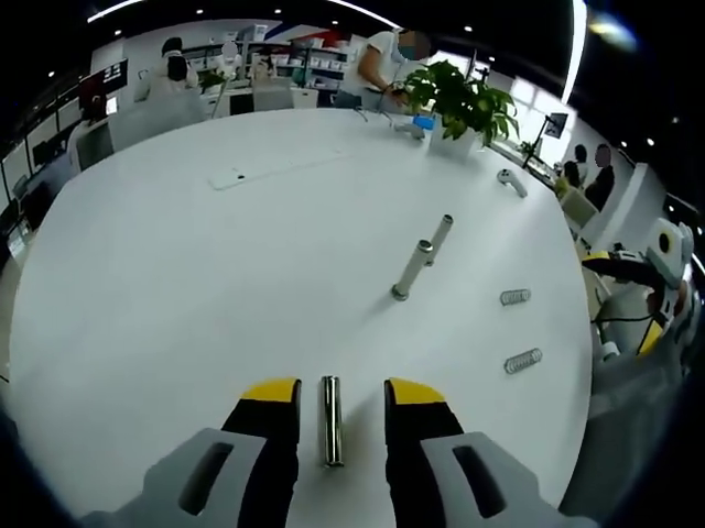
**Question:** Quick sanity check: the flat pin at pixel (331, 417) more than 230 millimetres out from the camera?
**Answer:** no

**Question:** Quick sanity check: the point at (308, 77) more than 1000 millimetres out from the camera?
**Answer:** yes

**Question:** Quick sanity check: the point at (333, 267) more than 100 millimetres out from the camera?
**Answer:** yes

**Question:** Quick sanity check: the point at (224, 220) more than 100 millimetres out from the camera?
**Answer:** yes

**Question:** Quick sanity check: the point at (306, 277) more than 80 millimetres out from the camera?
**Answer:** yes

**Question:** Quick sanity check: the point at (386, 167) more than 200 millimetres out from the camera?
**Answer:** yes

